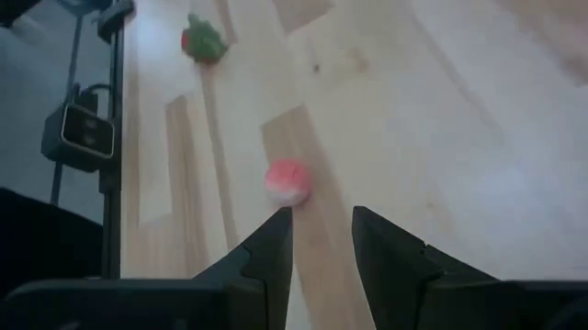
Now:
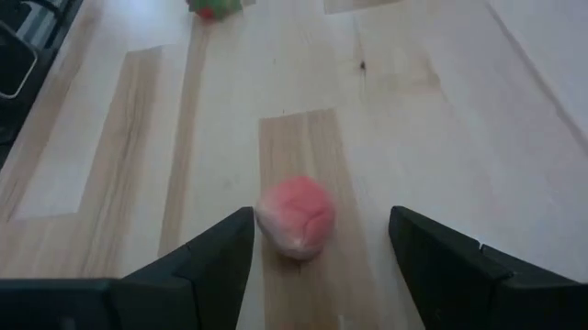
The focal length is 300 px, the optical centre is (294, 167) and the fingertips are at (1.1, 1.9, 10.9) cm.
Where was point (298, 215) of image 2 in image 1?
[290, 180]
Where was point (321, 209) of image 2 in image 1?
[307, 174]
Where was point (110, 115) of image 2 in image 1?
[169, 149]
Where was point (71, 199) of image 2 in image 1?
[165, 204]
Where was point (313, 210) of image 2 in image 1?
[302, 176]
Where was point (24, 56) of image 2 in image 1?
[107, 129]
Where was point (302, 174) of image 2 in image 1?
[293, 155]
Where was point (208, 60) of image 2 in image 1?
[217, 95]
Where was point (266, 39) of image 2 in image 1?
[250, 67]
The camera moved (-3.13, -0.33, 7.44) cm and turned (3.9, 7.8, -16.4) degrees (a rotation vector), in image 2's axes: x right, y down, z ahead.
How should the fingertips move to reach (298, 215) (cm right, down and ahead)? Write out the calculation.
Same point in image 1: (290, 180)
Lens distortion: small
With the camera's turn undone = (290, 180) rotated by (-3.9, -7.8, 16.4) degrees = (243, 193)
Shift in x = 243 - 298 = -55 px
Pixels from centre = 243 - 294 = -51 px
Depth = (focal length * move right - pixels from centre * move ahead) / shift = (300 * (-3.13) - (-51) * 7.44) / (-55) = (-939 - (-379.44)) / (-55) = -559.56 / (-55) = 10.2 cm
Right of the camera = (x - centre x) * depth / focal length = (298 - 294) * 10.2 / 300 = 0.1 cm
Down from the camera = (y - centre y) * depth / focal length = (215 - 167) * 10.2 / 300 = 1.6 cm
From the fingertips = (right, down, depth) - fingertips = (0.1, 1.6, 10.2) - (1.1, 1.9, 10.9) = (-1.0, -0.3, -0.7) cm
Between the fingers? yes
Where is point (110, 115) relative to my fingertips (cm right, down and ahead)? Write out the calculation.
Same point in image 1: (169, 149)
Lens distortion: small
With the camera's turn undone = (169, 149) rotated by (-3.9, -7.8, 16.4) degrees = (128, 126)
Shift in x = 128 - 110 = 18 px
Pixels from centre = 128 - 294 = -166 px
Depth = (focal length * move right - pixels from centre * move ahead) / shift = (300 * (-3.13) - (-166) * 7.44) / 18 = (-939 - (-1235.04)) / 18 = 296.04 / 18 = 16.4 cm
Right of the camera ~ -10.2 cm
Down from the camera ~ -2.8 cm
From the fingertips = (right, down, depth) - fingertips = (-10.2, -2.8, 16.4) - (1.1, 1.9, 10.9) = (-11.3, -4.7, 5.5) cm
Between the fingers? no
